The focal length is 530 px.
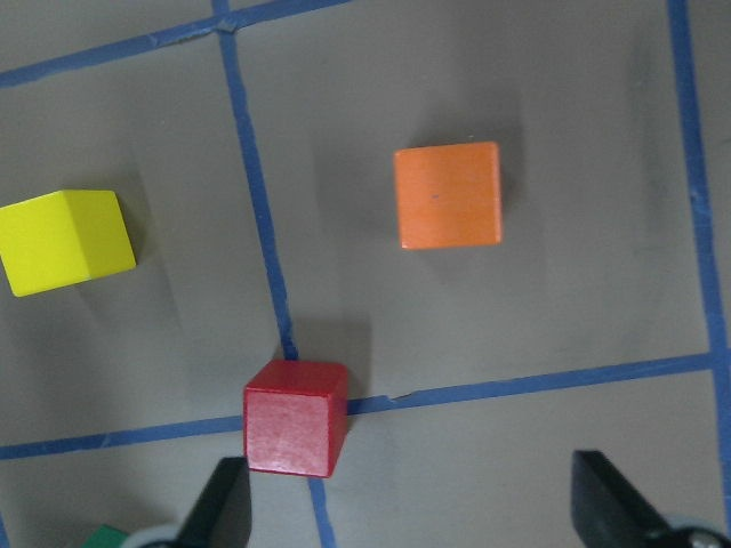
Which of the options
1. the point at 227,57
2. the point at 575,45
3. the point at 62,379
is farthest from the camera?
the point at 62,379

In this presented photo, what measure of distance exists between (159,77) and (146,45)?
19 mm

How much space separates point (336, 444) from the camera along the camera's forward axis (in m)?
0.294

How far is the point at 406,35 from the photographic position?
29.2cm

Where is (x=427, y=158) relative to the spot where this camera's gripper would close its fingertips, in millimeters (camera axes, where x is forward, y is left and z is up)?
(92, -17, 113)

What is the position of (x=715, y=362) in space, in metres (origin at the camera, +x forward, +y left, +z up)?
(0.297, -0.195, -0.050)

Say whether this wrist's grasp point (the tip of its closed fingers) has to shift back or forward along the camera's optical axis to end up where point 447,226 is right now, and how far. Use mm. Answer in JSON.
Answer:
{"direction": "forward", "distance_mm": 95}

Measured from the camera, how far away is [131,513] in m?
0.358

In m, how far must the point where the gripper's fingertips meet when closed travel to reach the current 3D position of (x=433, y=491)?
0.188

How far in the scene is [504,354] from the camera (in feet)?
1.021

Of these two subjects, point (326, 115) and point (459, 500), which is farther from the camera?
point (459, 500)

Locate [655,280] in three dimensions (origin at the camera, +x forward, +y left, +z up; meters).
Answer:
(0.294, -0.159, -0.003)

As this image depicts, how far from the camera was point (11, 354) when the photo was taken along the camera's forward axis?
13.84 inches

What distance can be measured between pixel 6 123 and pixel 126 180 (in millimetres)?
85

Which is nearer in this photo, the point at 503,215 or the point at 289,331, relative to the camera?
the point at 503,215

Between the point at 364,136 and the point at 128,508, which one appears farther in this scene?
the point at 128,508

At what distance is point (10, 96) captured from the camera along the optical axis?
0.324 meters

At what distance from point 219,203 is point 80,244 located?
0.078 meters

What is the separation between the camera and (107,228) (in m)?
0.308

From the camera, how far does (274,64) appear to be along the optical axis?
30.2 centimetres

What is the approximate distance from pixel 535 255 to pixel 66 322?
295 millimetres

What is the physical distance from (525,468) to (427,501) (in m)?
0.064

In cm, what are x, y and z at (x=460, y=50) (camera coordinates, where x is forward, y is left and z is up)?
(28.9, -5.1, 12.2)

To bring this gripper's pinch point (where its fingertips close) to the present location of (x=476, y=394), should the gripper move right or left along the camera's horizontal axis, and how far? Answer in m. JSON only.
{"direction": "right", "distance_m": 0.053}

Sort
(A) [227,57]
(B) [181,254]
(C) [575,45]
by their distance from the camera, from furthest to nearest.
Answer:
(B) [181,254]
(A) [227,57]
(C) [575,45]

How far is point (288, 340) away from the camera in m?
0.327

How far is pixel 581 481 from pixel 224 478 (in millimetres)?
91
